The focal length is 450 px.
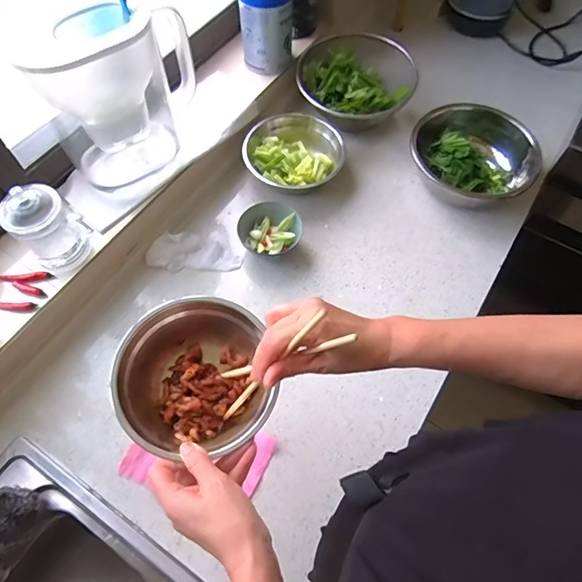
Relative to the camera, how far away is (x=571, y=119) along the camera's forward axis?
1.109 meters

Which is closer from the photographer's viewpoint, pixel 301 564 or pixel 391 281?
pixel 301 564

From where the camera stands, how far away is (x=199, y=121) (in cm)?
84.9

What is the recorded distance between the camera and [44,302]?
664mm

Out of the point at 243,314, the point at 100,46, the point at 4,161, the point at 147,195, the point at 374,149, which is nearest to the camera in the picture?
the point at 243,314

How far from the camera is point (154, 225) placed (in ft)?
2.656

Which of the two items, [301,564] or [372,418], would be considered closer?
[301,564]

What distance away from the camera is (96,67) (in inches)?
23.92

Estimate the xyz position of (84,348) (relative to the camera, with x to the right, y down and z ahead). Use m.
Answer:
(-0.326, 0.090, 0.702)

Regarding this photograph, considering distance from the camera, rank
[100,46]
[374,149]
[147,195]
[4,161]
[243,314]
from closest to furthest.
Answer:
[243,314]
[100,46]
[4,161]
[147,195]
[374,149]

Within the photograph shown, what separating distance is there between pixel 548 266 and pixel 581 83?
0.457m

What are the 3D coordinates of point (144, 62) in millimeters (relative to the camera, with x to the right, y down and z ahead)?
(-211, -331, 644)

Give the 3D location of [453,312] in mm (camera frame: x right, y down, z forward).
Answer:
(280, 37, 765)

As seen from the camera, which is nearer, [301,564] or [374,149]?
[301,564]

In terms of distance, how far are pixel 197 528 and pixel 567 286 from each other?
1.062m

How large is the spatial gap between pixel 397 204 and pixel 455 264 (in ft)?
0.551

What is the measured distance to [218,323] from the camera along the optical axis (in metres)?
0.521

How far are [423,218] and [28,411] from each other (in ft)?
2.470

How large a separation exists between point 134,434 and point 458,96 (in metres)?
1.247

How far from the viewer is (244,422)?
0.489 m

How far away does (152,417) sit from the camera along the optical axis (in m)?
0.477

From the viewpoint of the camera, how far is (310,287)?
0.780 meters

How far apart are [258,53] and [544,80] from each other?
2.516 ft
